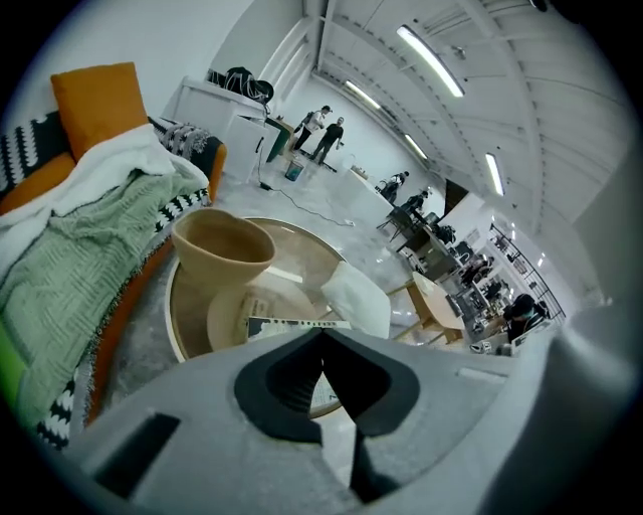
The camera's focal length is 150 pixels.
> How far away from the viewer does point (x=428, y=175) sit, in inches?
192.0 in
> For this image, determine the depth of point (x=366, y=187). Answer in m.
2.590 m
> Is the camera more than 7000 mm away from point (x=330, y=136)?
no
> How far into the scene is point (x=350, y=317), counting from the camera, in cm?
37.9 cm
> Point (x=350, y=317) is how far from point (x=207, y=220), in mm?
423 mm
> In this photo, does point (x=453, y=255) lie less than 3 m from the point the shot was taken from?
yes
